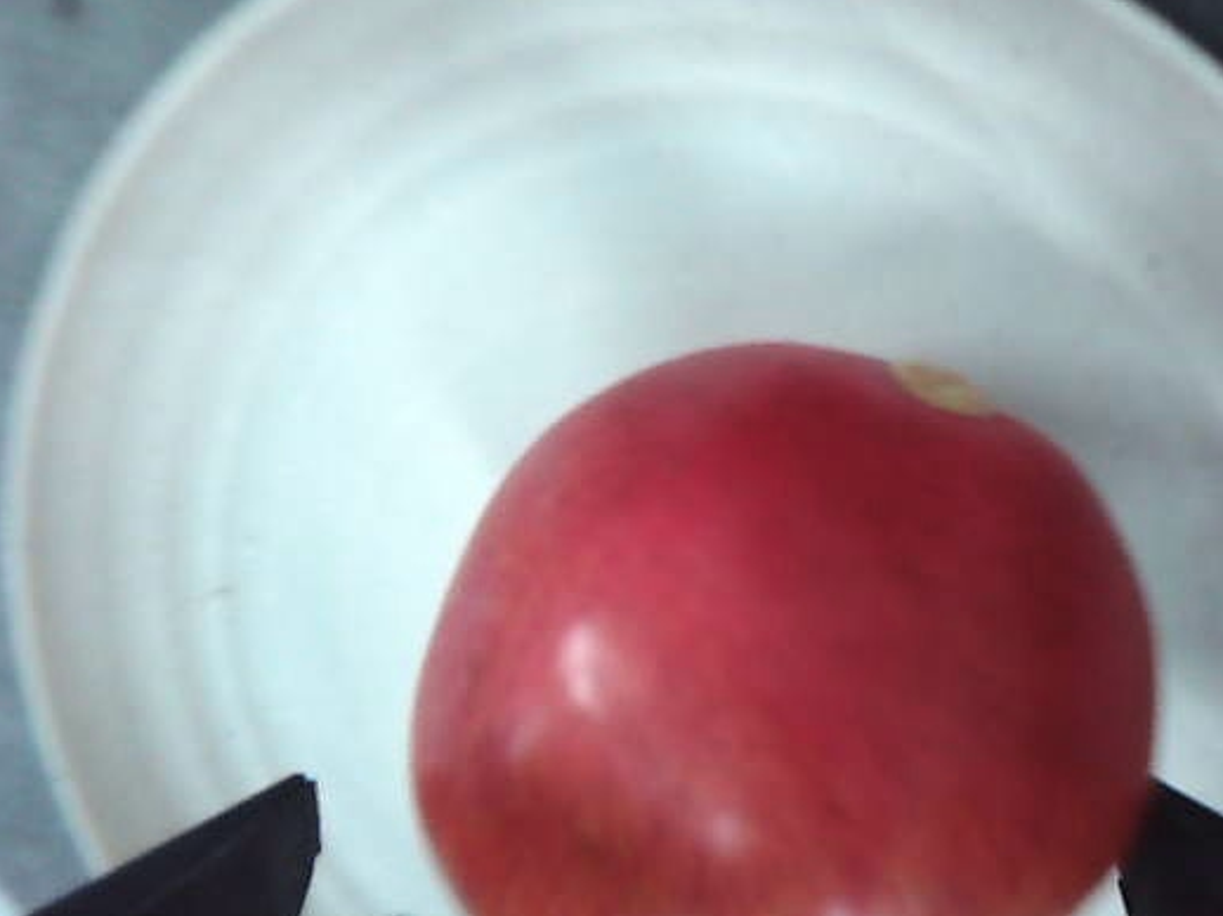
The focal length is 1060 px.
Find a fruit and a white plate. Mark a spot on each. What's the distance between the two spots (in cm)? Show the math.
Fruit: pixel (785, 697), depth ≈ 9.0 cm
White plate: pixel (397, 218), depth ≈ 15.8 cm
Offset across the image ≈ 8.1 cm
Depth offset = 15.8 - 9.0 = 6.8 cm
Total distance = √(offset across the image² + depth offset²) = √(8.1² + 6.8²) = 10.6 cm
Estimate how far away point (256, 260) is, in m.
0.156
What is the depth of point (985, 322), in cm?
14.2
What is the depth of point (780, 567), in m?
0.092
